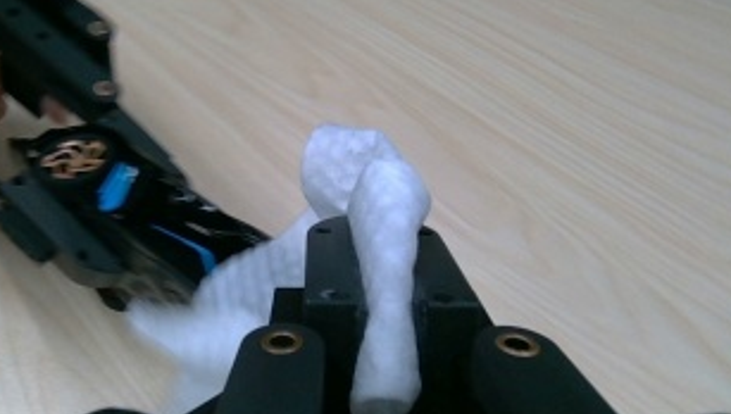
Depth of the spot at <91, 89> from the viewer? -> 15.4 centimeters
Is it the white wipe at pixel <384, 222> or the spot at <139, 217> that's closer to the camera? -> The white wipe at pixel <384, 222>
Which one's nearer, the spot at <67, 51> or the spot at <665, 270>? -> The spot at <67, 51>
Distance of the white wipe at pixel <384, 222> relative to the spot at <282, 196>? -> 13.8 centimeters
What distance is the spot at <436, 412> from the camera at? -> 7.8 centimeters
